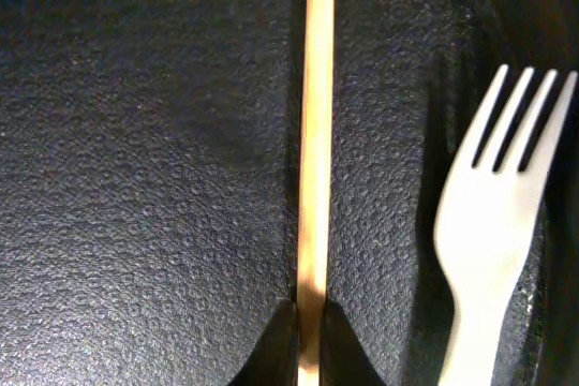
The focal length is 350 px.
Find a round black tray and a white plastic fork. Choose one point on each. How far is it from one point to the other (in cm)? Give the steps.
Round black tray: at (124, 214), depth ≈ 9.3 cm
White plastic fork: at (495, 224), depth ≈ 8.9 cm
Offset in the image plane ≈ 9.7 cm
Depth offset = 9.3 - 8.9 = 0.4 cm
Total distance = √(offset in the image plane² + depth offset²) = √(9.7² + 0.4²) = 9.7 cm
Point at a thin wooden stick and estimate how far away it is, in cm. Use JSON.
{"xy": [314, 161], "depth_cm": 9.0}
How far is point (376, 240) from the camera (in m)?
0.095
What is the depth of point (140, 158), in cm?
9.1
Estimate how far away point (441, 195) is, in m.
0.093
